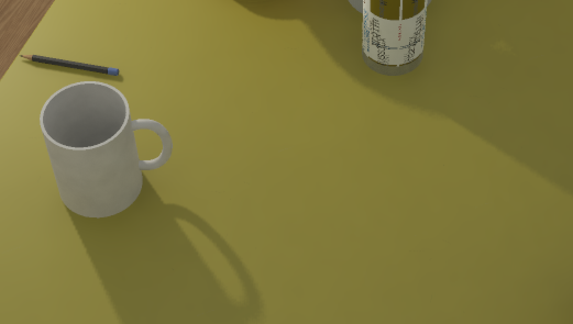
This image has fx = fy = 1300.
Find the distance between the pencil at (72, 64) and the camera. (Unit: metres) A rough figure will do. 1.4 m
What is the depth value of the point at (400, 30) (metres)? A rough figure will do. 1.4 m
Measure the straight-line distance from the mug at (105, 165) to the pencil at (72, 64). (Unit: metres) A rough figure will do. 0.2 m
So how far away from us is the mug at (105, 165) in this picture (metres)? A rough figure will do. 1.3 m
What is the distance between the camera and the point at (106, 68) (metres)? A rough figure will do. 1.4 m
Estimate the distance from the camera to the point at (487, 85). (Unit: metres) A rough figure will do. 1.4 m
